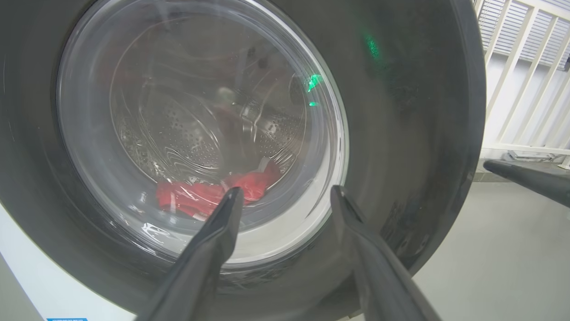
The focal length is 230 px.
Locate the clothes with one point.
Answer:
[194, 197]

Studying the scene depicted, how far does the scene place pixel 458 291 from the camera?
2.107ft

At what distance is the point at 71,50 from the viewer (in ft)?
0.66

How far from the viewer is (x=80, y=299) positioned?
341 mm

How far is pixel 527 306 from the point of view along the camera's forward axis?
23.80 inches

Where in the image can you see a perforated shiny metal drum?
(185,143)

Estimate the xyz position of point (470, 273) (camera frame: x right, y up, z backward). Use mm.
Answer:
(603, -368, -707)

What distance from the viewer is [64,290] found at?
1.080 feet

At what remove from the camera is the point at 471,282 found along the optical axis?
0.68 metres

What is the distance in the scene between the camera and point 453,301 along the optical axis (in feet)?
2.00

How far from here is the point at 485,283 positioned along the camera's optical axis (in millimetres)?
675
